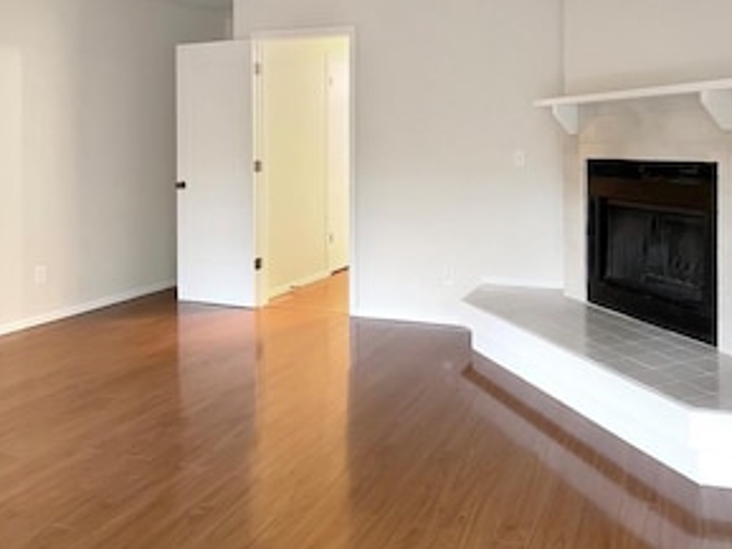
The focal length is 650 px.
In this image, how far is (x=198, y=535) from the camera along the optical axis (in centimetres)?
240

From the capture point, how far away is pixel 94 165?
5.31 m

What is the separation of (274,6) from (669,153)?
3276 millimetres

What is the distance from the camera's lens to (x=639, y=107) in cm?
319

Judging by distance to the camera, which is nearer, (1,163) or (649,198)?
(649,198)

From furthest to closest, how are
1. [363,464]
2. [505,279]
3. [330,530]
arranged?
[505,279] > [363,464] > [330,530]

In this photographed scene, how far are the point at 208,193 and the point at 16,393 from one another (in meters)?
2.13

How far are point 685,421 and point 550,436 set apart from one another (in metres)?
0.64

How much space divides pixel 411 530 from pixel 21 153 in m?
3.83

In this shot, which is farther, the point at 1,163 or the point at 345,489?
the point at 1,163

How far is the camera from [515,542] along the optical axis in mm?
2207

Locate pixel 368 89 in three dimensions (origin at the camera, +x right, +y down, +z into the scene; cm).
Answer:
(4, -138, 469)

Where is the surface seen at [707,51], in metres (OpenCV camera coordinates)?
(1.60, -1.03, 2.72)

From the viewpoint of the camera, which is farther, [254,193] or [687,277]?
[254,193]

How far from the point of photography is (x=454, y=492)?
2.54 meters

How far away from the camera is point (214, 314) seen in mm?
5245

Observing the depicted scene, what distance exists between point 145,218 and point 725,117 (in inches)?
185

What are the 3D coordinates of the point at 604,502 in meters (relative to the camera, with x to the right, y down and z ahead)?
(0.86, 0.78, 2.39)

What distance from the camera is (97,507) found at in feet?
8.62

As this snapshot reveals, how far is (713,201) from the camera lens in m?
2.82

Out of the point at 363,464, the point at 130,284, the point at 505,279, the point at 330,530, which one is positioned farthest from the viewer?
the point at 130,284

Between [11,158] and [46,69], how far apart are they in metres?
0.68

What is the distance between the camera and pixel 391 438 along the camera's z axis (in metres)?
3.01
